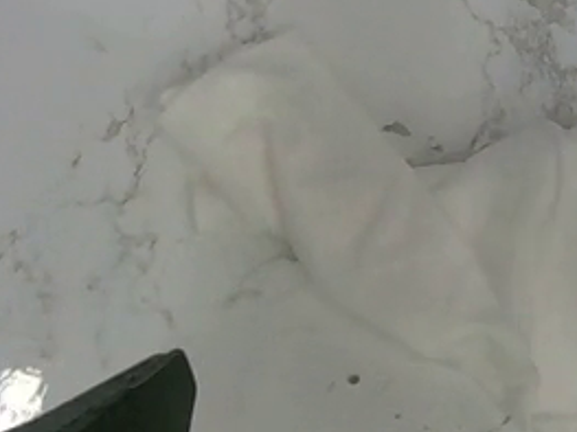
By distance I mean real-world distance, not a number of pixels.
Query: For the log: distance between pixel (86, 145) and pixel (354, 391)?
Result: 16.2 centimeters
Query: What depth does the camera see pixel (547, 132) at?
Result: 40.9 centimeters
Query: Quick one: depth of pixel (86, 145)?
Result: 40.2 centimeters
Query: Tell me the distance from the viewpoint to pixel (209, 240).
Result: 40.1 centimeters
